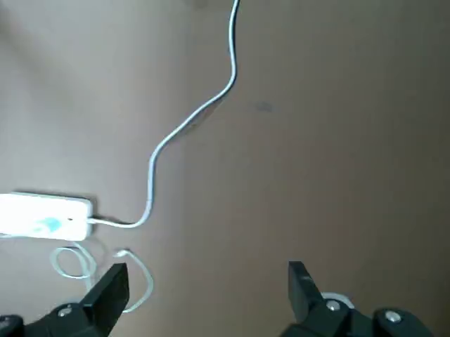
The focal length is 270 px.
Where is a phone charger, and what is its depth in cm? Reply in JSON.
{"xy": [33, 215], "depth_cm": 57.8}
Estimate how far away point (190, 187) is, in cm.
61.5
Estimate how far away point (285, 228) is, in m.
0.632
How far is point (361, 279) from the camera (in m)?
0.651
